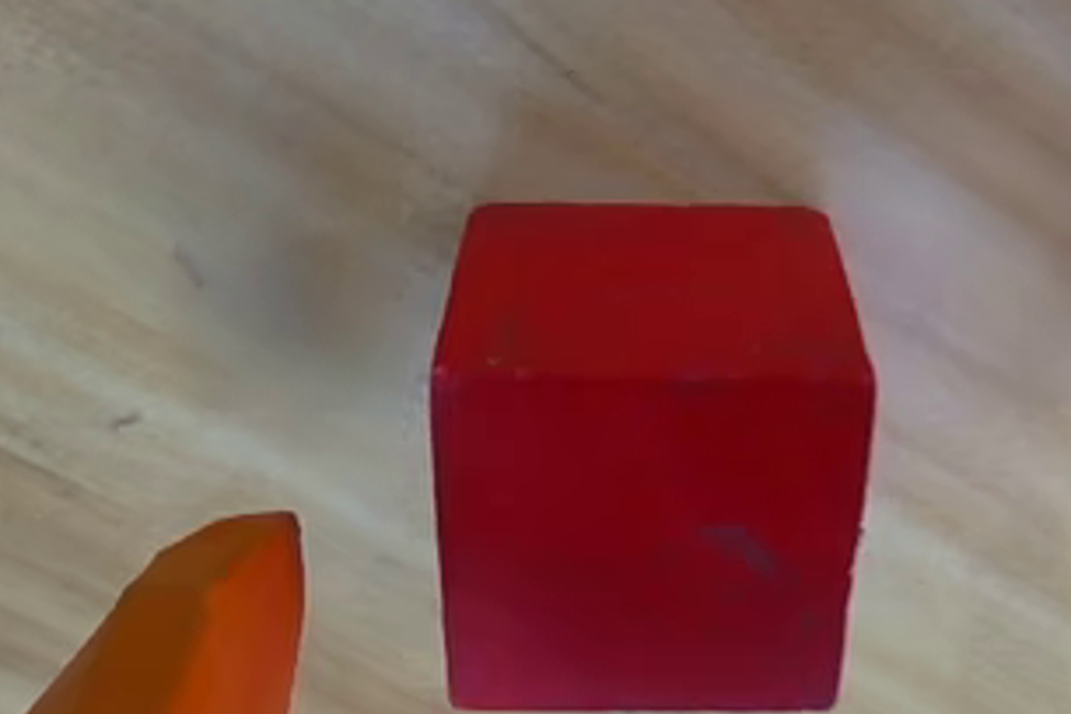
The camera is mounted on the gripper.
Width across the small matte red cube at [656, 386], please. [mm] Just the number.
39
